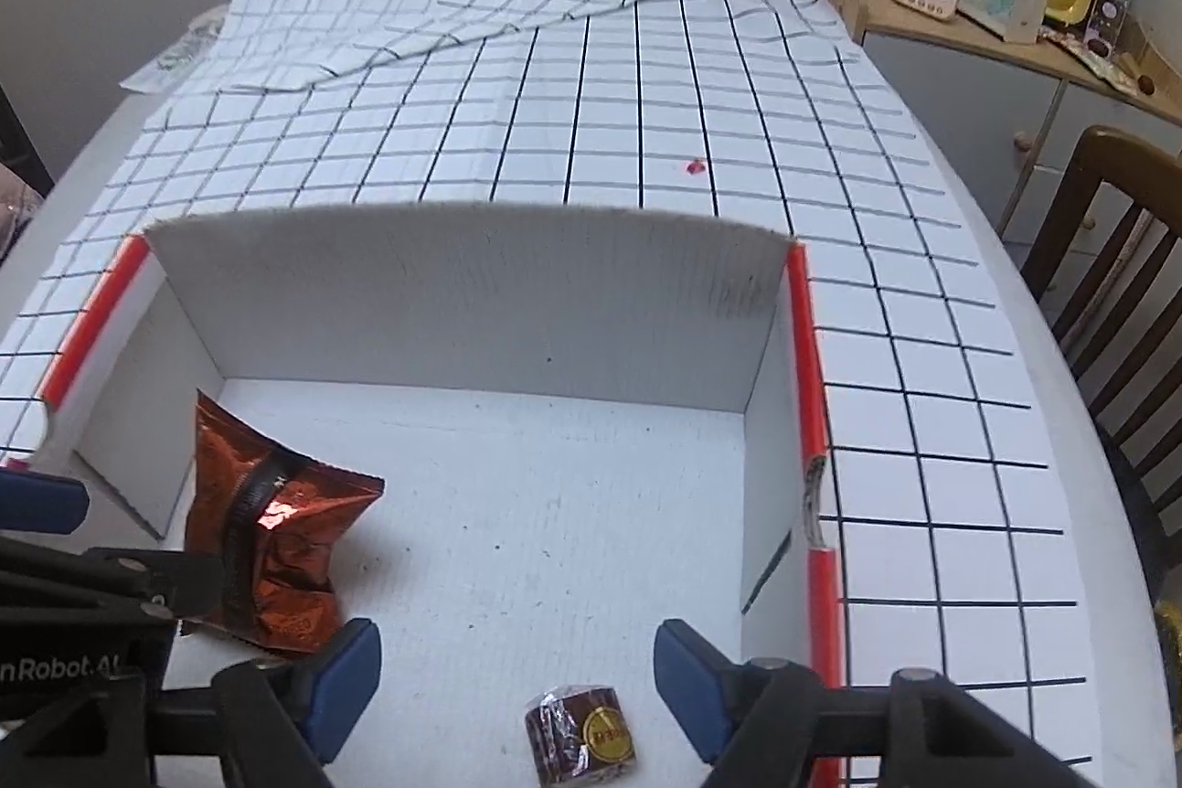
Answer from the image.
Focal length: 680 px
Is the small brown snack at [577, 729] more than 2in wide, edge to edge?
1. Yes
2. No
Answer: 2
What's the depth to the small brown snack at [577, 729]?
1. 1.4in
2. 4.8in
3. 8.8in
4. 2.6in
Answer: 3
